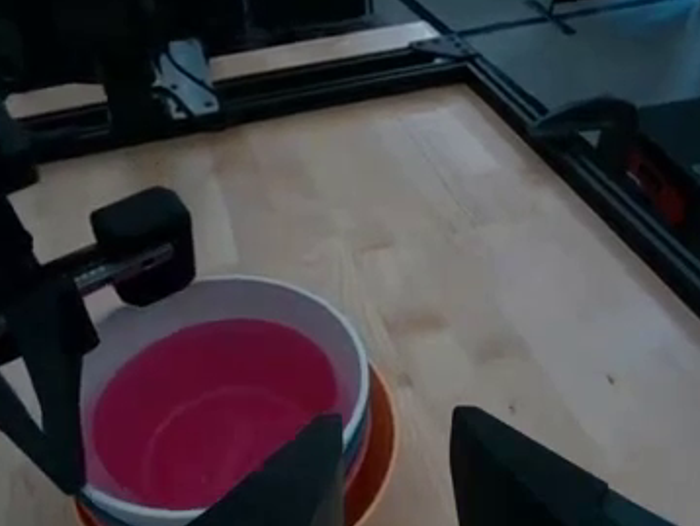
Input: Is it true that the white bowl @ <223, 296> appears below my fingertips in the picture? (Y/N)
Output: N
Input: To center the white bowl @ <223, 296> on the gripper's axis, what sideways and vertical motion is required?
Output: 6.8 centimeters to the left, then 4.7 centimeters down
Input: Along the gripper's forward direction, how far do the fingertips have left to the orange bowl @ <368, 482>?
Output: Roughly 15.9 centimeters
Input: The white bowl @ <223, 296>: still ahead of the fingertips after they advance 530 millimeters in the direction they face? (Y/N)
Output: N
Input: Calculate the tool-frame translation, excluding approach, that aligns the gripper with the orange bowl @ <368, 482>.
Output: 0.7 centimeters to the right, then 11.7 centimeters down
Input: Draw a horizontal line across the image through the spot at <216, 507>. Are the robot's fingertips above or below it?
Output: Above
